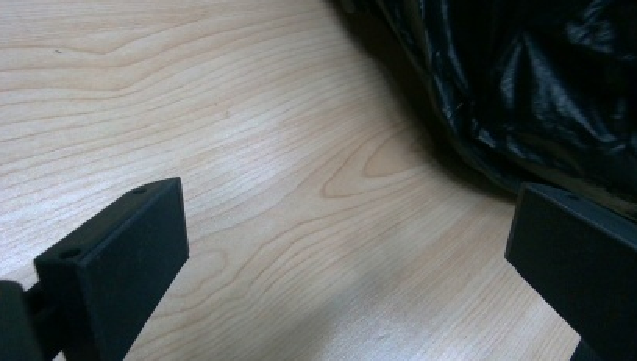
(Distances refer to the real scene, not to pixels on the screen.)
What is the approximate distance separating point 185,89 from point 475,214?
16.7cm

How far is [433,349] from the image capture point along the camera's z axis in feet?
0.452

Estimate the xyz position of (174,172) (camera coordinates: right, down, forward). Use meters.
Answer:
(-0.061, -0.003, 0.142)

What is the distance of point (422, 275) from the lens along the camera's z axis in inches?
6.11

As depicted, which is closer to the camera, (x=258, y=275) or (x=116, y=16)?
(x=258, y=275)

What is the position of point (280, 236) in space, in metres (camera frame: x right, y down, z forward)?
(-0.016, 0.024, 0.143)

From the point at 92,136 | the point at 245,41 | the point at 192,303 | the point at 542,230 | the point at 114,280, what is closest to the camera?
the point at 114,280

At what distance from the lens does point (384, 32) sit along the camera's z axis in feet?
0.854

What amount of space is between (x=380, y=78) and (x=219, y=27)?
0.348 feet

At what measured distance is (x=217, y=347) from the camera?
0.114 meters

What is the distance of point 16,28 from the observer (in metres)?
0.154

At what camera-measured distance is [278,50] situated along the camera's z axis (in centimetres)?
20.7

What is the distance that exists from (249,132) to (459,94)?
10.4cm

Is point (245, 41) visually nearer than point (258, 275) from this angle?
No

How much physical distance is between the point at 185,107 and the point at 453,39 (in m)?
0.132

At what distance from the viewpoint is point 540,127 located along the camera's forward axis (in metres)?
0.147

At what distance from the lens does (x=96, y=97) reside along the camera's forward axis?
0.149m

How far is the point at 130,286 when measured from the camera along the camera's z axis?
67 mm

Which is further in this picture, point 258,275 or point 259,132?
point 259,132

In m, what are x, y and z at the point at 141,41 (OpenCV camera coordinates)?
(-0.093, -0.073, 0.175)

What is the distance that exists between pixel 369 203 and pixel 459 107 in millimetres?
65

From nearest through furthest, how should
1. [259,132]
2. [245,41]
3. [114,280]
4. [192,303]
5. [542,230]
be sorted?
[114,280], [542,230], [192,303], [259,132], [245,41]

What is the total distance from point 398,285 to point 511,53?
0.367ft
